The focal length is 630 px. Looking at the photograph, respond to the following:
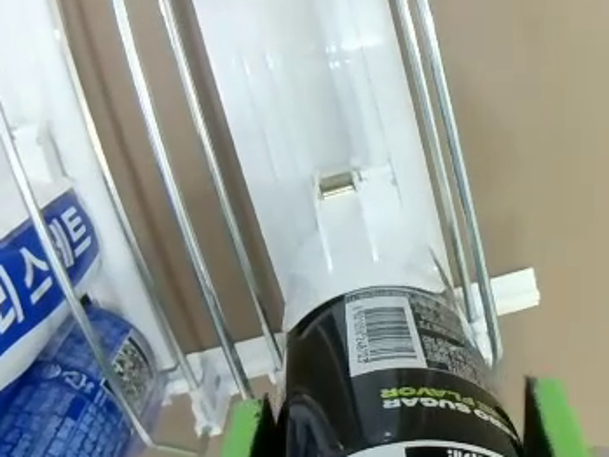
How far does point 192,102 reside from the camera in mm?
222

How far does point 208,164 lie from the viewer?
0.228 metres

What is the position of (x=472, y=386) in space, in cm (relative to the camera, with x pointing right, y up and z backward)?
(3.3, -3.2, -12.2)

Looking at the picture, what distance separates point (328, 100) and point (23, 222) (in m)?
0.111

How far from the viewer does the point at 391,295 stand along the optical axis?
15.4 centimetres

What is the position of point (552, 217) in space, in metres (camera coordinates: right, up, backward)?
(0.097, 0.004, -0.235)

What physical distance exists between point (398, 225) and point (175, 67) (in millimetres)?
97

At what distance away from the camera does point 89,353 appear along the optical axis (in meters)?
0.206

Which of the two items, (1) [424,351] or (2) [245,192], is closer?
(1) [424,351]

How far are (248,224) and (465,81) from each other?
0.314ft

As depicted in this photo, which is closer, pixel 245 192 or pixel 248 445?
pixel 248 445

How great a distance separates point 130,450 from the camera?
203 millimetres

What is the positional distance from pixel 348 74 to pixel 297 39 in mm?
21

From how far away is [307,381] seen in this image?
0.135m

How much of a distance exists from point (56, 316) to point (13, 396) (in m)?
0.031

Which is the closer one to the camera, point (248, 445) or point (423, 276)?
point (248, 445)

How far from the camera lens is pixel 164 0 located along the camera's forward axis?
211 mm

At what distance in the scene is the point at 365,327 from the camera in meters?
0.142

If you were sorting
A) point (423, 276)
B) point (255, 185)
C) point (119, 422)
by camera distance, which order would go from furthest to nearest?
point (255, 185) > point (119, 422) > point (423, 276)

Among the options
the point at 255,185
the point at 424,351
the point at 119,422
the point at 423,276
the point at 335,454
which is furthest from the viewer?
the point at 255,185

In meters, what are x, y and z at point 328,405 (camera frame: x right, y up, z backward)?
(0.004, -0.035, -0.121)

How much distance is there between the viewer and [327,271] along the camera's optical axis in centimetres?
18.0

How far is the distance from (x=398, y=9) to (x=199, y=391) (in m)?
0.168
